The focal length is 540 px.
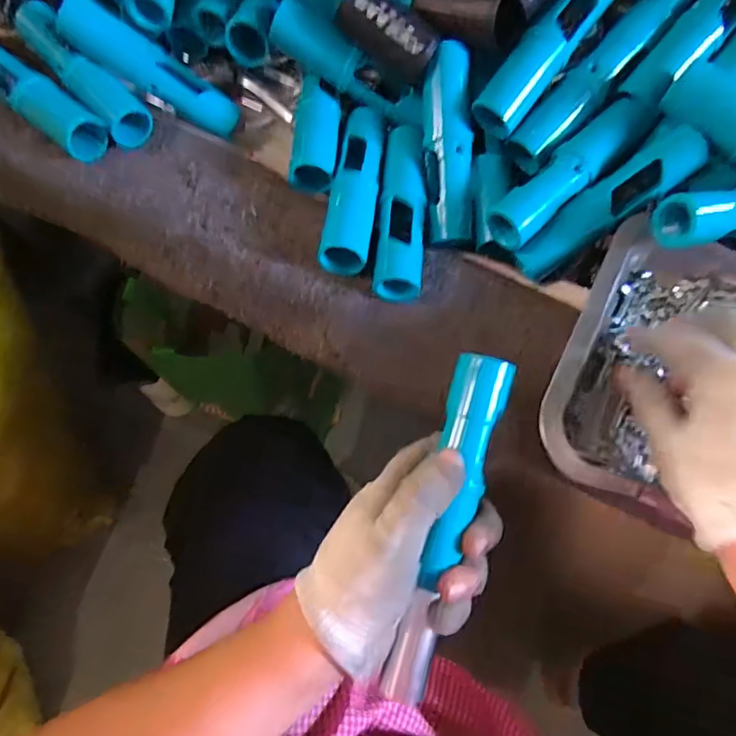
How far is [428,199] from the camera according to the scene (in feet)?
1.185

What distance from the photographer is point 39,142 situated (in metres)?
0.382

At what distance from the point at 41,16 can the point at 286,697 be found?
0.467 metres

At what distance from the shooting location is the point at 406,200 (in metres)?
0.350

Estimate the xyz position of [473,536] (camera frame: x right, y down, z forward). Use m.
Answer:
(0.052, 0.082, 0.261)

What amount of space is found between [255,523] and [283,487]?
43 millimetres

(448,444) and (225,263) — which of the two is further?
(225,263)

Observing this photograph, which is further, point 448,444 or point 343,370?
point 343,370

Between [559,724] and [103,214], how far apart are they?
83.2 cm

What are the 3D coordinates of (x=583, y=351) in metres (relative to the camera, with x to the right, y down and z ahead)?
(0.118, -0.009, 0.298)

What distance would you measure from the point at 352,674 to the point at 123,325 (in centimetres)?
46.9

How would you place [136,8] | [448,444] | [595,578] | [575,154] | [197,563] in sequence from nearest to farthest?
[448,444] → [575,154] → [136,8] → [197,563] → [595,578]

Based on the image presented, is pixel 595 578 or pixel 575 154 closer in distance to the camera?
pixel 575 154

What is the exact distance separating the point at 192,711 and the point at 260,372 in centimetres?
44.5

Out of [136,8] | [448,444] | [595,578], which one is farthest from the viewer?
[595,578]

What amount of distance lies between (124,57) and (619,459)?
416mm

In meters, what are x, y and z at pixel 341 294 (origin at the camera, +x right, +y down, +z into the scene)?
(-0.017, -0.046, 0.346)

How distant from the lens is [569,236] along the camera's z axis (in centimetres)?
33.5

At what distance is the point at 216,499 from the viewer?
0.488 metres

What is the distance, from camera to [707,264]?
34.9 cm

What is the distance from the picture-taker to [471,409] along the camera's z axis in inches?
10.77

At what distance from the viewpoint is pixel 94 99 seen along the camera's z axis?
377 mm

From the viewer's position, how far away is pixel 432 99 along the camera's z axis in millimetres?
356
